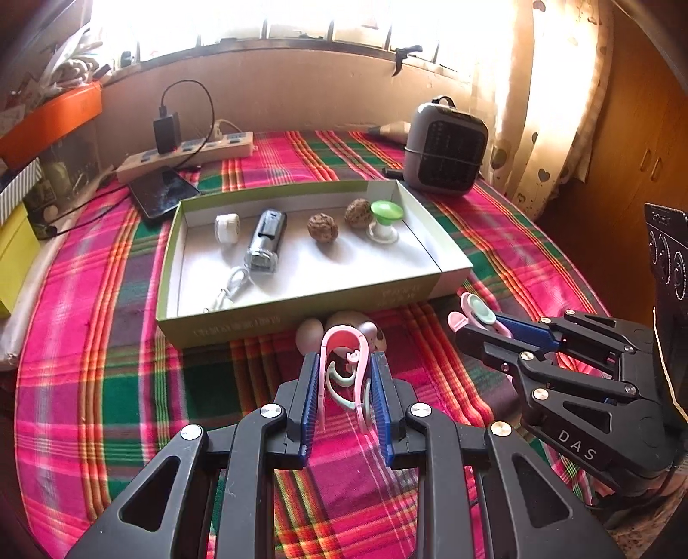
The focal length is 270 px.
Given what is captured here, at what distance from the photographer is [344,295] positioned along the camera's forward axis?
0.172 metres

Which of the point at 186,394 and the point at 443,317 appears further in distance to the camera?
the point at 443,317

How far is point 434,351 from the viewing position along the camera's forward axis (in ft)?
0.620

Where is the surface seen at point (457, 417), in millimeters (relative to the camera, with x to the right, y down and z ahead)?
(77, 85, 155)

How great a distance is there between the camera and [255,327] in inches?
6.54

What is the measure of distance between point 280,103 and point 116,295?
1.649ft

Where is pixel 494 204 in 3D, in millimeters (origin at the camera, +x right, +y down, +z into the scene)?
(259, -151, 388)

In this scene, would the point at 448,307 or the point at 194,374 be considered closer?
the point at 194,374

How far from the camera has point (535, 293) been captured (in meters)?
0.252

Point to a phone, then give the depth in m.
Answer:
[164,193], 0.268 m

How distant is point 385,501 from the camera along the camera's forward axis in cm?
11.7

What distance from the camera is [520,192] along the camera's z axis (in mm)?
765

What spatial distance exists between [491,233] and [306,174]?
0.270 m

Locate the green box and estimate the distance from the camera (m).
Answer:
(241, 322), 0.158 m

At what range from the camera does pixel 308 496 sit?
115mm

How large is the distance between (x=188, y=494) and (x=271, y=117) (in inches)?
24.47

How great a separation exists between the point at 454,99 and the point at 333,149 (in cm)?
43.6

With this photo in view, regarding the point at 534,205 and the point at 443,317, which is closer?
the point at 443,317

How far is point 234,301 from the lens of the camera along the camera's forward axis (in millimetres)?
191
